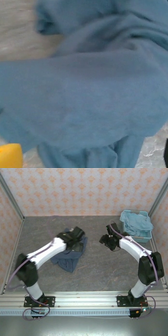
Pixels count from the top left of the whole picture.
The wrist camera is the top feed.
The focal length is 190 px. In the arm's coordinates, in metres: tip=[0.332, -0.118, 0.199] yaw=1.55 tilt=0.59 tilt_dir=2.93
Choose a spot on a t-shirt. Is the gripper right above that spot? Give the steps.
T-shirt: pixel (107, 77)
Going straight down, the gripper lands at: (81, 122)
Offset right in the picture ≈ 0.029 m
Offset up in the picture ≈ 0.049 m
Picture right, in the arm's axes = (cos(yaw), sin(yaw)) = (cos(1.55), sin(1.55)) = (0.021, 1.000)
Picture up, in the arm's axes = (-sin(yaw), cos(yaw)) = (-1.000, 0.021)
Move = offset right × picture right + offset up × picture up = 0.029 × (0.021, 1.000) + 0.049 × (-1.000, 0.021) = (-0.048, 0.030) m
New position = tip + move = (0.332, -0.118) + (-0.048, 0.030) = (0.284, -0.088) m
Distance to move = √((-0.048)² + 0.030²) = 0.057 m
Lined up (within 0.02 m)? 0.057 ≥ 0.02, so no
